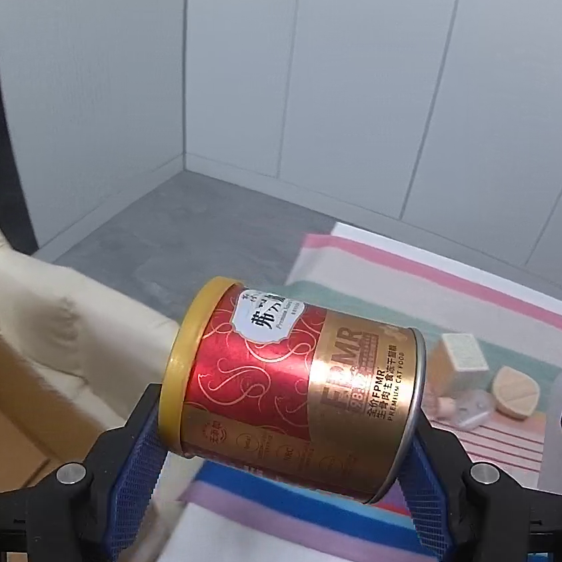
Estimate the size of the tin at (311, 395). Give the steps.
Actual size ~ 6.1 cm
Endpoints: (169, 357), (415, 423)
Size in the image = sqrt((415 - 169)**2 + (423 - 357)**2) = 255 px
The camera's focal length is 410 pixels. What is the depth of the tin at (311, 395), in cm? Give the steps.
Distance from the camera = focal length * actual size / size in the image = 410 * 6.1 / 255 = 9.8 cm
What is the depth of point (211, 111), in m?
1.426
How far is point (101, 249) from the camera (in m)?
1.241
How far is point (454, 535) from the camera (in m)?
0.060
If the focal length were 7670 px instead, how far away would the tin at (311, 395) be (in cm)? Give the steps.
Distance from the camera = focal length * actual size / size in the image = 7670 * 6.1 / 255 = 183.5 cm
